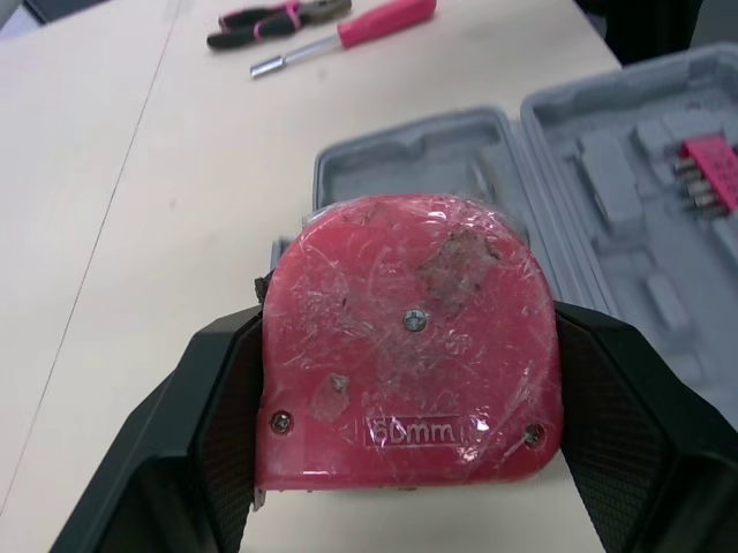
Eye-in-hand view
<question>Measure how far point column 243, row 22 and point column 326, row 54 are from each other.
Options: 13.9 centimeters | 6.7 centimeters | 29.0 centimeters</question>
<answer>13.9 centimeters</answer>
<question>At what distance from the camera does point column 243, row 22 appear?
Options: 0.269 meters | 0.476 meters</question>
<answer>0.476 meters</answer>
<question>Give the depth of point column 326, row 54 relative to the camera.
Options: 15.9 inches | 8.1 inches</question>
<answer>15.9 inches</answer>
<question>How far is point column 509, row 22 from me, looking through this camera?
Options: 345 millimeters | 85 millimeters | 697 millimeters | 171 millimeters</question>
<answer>345 millimeters</answer>
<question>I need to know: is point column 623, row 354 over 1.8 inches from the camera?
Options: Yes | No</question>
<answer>Yes</answer>
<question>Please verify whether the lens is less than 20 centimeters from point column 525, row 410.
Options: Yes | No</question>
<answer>Yes</answer>
